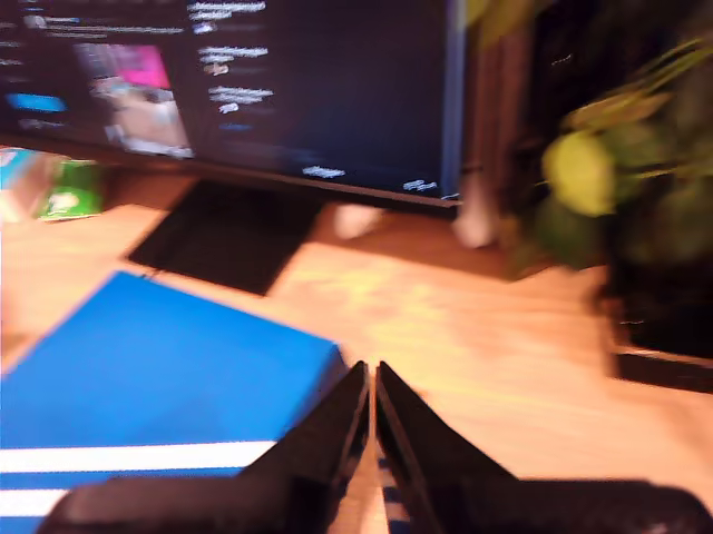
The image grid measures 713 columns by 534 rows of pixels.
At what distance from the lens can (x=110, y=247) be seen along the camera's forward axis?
23.01 inches

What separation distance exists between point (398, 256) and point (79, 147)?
0.335 meters

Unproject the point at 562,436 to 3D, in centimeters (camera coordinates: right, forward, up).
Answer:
(14.3, 36.8, -12.3)

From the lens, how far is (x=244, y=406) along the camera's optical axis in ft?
0.934

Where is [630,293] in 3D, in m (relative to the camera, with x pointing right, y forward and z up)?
(0.213, 0.407, -0.021)

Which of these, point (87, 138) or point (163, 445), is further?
point (87, 138)

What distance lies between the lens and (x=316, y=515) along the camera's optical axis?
0.223 feet

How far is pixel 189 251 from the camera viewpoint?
552 mm

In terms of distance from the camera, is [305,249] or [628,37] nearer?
[628,37]

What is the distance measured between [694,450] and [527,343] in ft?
0.439

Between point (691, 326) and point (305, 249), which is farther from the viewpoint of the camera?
point (305, 249)

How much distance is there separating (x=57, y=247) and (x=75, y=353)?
326mm

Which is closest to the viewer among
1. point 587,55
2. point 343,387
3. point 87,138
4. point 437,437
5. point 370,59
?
point 437,437

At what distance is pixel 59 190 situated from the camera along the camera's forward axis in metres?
0.648

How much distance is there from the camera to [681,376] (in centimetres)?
36.6

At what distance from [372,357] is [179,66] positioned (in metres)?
0.279

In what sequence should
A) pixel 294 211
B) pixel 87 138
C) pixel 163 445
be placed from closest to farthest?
pixel 163 445 < pixel 87 138 < pixel 294 211

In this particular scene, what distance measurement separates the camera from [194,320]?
33.6 centimetres

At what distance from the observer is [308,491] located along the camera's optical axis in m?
0.063

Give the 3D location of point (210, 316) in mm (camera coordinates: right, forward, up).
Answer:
(-102, 337, -33)

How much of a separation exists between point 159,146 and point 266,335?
0.781 ft

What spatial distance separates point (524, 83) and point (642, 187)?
155mm

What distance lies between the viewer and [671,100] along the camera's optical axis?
26.5 centimetres
